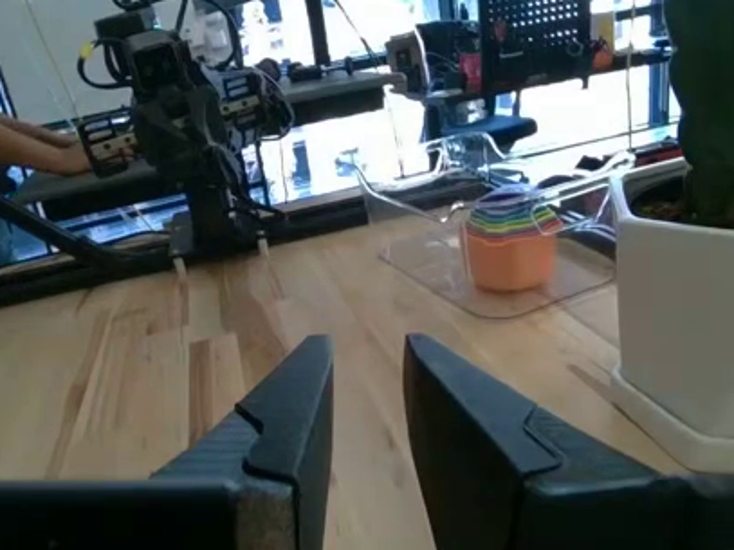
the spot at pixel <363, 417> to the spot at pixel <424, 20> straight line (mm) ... 3056
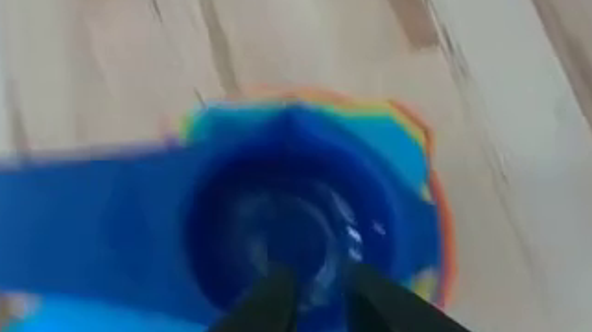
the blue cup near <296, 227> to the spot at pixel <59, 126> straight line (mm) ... 119
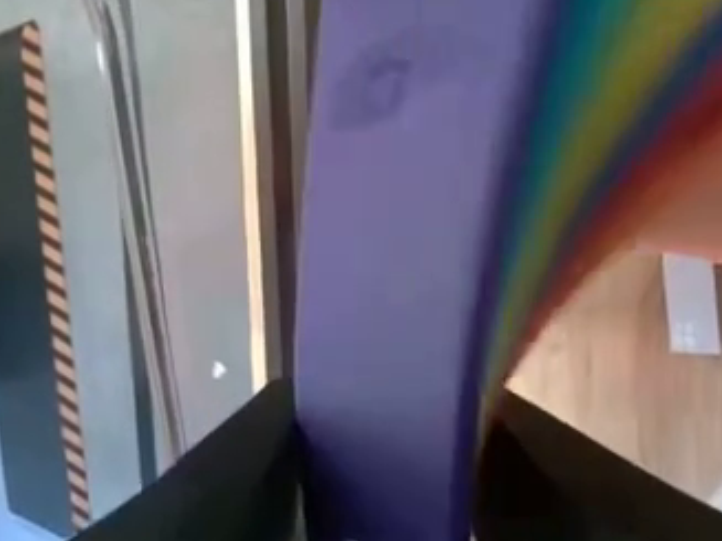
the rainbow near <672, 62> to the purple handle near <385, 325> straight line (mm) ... 40
